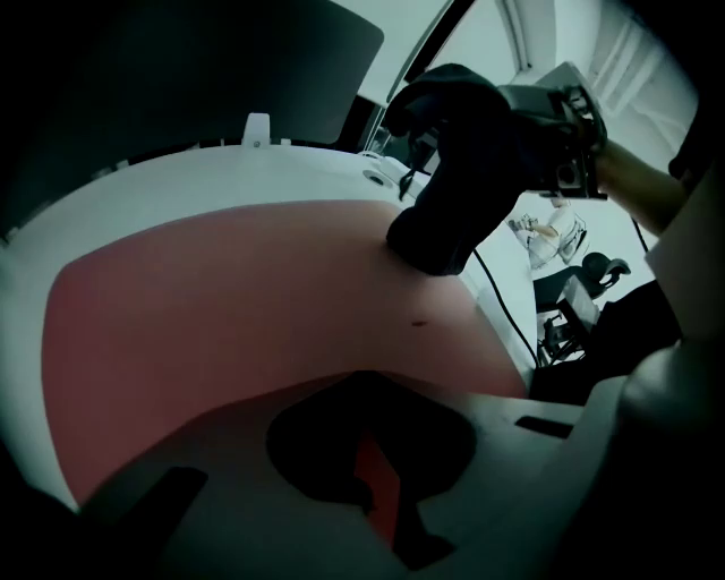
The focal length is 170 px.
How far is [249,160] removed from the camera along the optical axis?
17.6 cm

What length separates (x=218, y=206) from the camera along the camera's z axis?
122 mm

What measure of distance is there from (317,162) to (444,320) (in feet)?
0.978

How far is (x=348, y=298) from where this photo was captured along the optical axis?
0.425 feet

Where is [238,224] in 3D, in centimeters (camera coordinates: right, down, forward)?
(-10.5, -5.5, 12.1)

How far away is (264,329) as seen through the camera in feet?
0.305

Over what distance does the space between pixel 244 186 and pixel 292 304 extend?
0.155 metres

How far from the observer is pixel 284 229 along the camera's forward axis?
13.9 centimetres

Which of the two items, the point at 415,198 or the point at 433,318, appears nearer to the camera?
the point at 433,318

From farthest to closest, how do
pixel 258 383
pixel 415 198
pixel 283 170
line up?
1. pixel 415 198
2. pixel 283 170
3. pixel 258 383

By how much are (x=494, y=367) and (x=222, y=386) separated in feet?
0.826

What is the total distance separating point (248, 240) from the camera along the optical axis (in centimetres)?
11.8

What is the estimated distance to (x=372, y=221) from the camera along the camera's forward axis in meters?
0.202

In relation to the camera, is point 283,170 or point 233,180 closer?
point 233,180

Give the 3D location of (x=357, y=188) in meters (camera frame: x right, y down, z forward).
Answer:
(-0.008, -0.156, 0.242)

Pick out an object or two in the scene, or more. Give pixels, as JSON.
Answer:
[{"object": "bunched dark cloth", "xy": [448, 215]}]

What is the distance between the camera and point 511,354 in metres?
0.204

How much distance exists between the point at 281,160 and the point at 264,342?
0.842 ft
